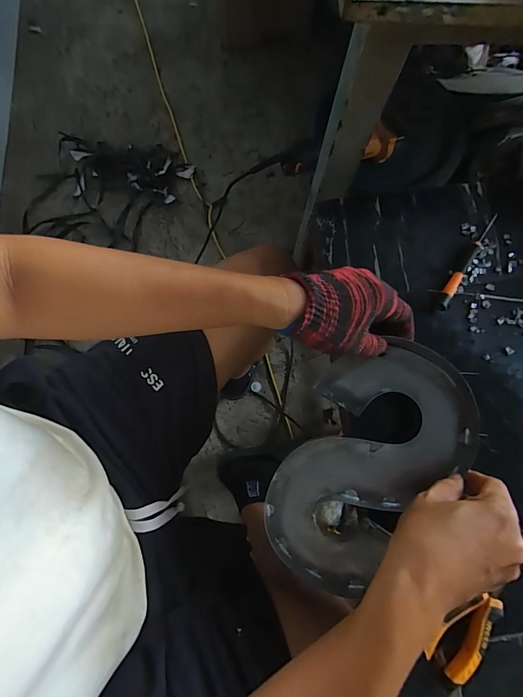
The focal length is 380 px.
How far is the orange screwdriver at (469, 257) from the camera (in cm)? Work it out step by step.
Edges: (497, 214), (438, 309)
True span across the view ≈ 12.9 cm
Span in pixels = √((497 − 438)² + (309 − 214)²) = 112 px
Distance = focal length × true span ÷ span in pixels = 380 × 12.9 ÷ 112 = 43.8 cm
